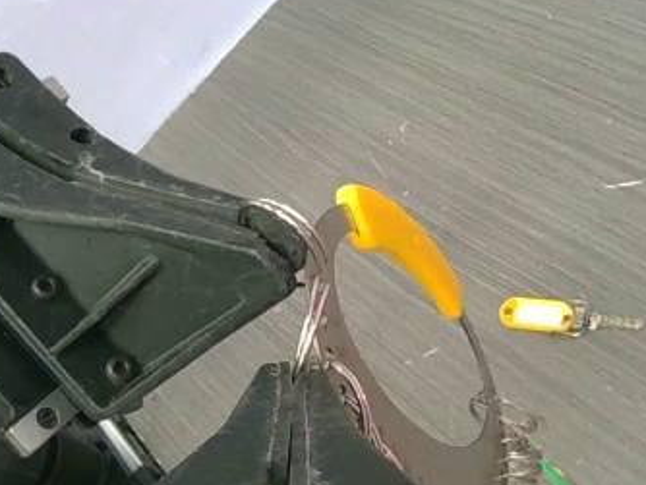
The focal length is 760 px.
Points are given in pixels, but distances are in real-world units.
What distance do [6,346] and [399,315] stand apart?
368 millimetres

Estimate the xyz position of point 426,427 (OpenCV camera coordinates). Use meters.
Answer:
(0.068, 0.123, 0.498)

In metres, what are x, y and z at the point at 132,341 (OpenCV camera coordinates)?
(-0.050, 0.026, 0.197)

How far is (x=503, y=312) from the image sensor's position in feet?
1.678

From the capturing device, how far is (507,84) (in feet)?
2.007

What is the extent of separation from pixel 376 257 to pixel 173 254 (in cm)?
41.4

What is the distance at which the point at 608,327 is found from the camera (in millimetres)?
479

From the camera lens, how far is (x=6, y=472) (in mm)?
481

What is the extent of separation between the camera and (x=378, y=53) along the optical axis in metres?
0.693

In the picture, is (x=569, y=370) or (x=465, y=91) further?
(x=465, y=91)

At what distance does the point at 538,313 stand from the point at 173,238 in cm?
37.3

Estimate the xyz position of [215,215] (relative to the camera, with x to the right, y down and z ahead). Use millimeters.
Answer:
(-25, -6, 176)

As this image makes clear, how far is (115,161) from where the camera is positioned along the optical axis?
198 millimetres

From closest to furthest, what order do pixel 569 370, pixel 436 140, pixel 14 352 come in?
1. pixel 14 352
2. pixel 569 370
3. pixel 436 140

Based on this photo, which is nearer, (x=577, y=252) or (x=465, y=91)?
(x=577, y=252)

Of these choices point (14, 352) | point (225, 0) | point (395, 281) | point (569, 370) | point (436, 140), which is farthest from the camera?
point (225, 0)

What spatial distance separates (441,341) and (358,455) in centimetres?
43.8

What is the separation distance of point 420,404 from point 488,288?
9.4 centimetres

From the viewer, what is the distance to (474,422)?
1.594 ft

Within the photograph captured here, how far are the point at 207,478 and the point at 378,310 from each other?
47.6cm

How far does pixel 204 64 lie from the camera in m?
0.846

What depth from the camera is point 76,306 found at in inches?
7.78

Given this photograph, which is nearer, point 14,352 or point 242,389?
point 14,352
